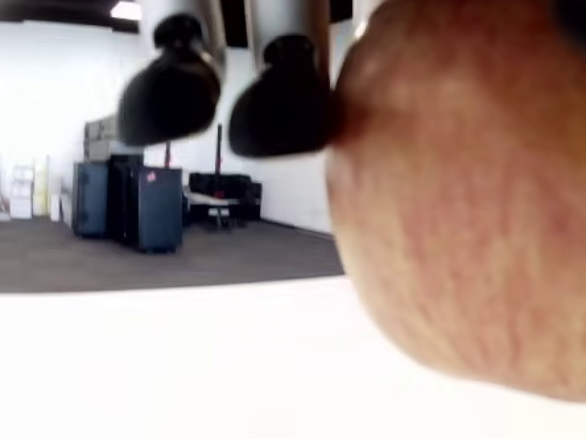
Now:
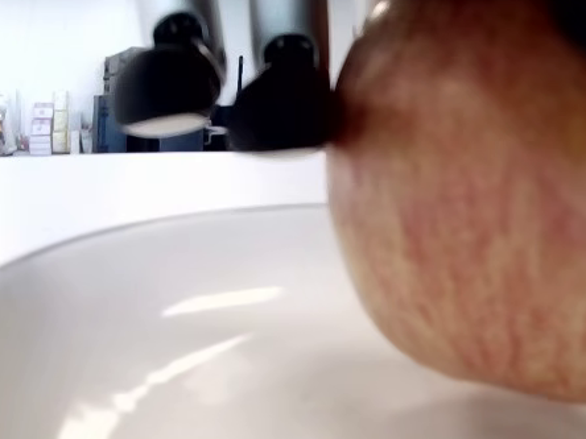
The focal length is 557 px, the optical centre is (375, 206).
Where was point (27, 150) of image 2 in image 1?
[7, 212]
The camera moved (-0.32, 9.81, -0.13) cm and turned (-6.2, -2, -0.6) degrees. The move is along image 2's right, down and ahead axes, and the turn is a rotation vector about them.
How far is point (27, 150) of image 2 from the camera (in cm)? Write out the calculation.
Match in image 1: (7, 212)
Lens distortion: too large to triangulate
Depth by eye ~ 470.1 cm
